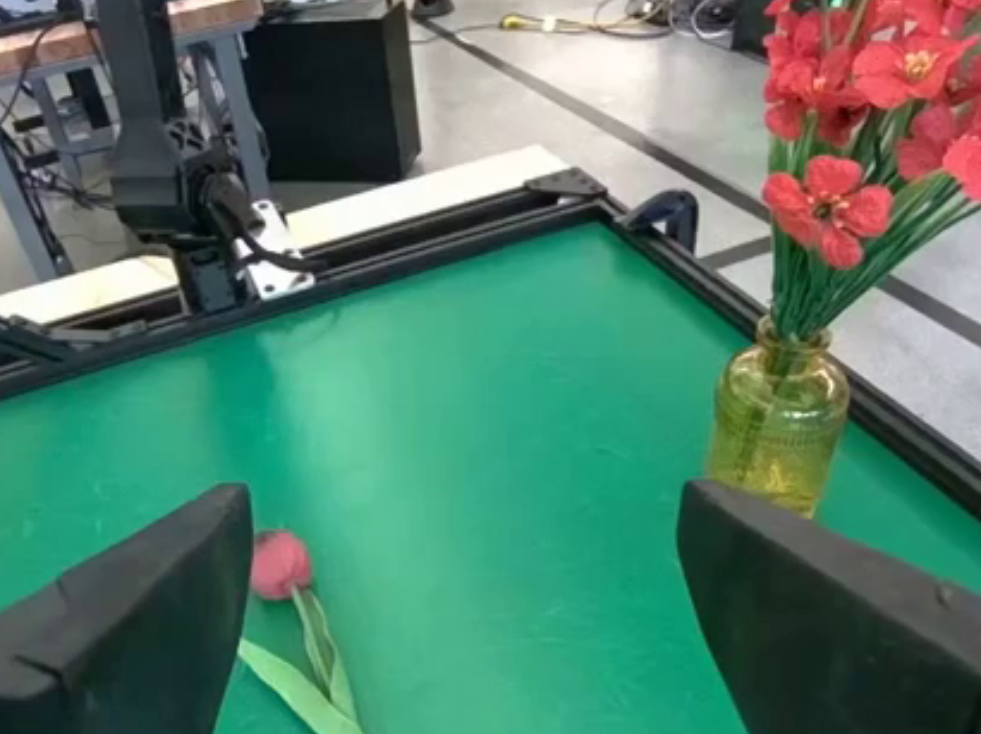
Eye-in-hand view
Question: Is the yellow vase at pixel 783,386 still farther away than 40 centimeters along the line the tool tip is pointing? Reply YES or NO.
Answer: NO

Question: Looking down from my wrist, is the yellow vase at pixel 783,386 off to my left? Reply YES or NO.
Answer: NO

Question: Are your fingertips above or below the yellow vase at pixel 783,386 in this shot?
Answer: below

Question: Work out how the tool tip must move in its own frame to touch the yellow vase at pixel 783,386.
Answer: right by 19.4 centimeters, down by 8.4 centimeters, forward by 27.6 centimeters

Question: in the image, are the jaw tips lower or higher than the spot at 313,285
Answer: lower

